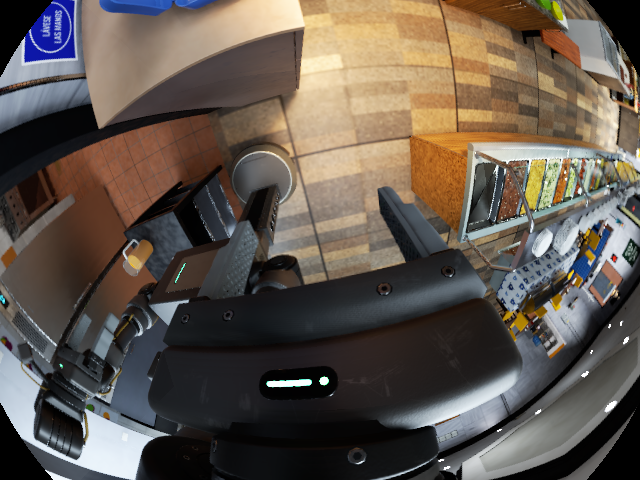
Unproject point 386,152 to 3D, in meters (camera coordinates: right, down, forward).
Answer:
(0.604, -0.794, 1.790)

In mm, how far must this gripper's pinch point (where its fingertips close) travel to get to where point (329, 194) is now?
1883

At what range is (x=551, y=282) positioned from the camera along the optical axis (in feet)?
6.947

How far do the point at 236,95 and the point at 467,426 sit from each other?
7476 millimetres

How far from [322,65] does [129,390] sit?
360.1 cm

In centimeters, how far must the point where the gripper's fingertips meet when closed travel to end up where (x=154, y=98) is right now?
52.5

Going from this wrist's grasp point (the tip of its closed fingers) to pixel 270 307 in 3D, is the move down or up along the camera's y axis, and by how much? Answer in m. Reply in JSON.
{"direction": "down", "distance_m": 0.038}

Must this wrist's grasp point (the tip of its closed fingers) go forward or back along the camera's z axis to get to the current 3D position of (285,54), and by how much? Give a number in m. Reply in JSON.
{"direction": "forward", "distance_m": 0.240}

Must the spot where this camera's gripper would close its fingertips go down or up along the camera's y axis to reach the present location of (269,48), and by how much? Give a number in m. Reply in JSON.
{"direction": "up", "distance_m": 0.383}

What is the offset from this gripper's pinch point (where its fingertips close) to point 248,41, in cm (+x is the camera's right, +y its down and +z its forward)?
(-11.8, -32.3, 9.3)

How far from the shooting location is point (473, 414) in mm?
3406

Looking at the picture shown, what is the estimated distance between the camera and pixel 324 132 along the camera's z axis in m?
1.652

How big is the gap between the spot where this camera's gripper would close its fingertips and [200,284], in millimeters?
510

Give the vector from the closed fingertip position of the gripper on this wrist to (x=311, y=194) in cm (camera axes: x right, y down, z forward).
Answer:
(-7.4, -40.4, 181.9)

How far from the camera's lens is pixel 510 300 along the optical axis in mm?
2598

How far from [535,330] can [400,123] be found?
8.096 meters

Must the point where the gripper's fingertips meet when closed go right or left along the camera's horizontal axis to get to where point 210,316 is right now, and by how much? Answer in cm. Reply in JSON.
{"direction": "left", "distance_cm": 3.4}

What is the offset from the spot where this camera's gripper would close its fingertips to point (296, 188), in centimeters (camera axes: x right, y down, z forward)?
(-21.0, -45.1, 177.0)

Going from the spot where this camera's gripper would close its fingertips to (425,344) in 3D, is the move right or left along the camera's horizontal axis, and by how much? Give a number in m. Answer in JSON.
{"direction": "right", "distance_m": 0.028}

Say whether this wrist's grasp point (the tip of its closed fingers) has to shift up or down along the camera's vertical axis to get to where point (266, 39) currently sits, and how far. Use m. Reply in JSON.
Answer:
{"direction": "up", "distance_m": 0.345}
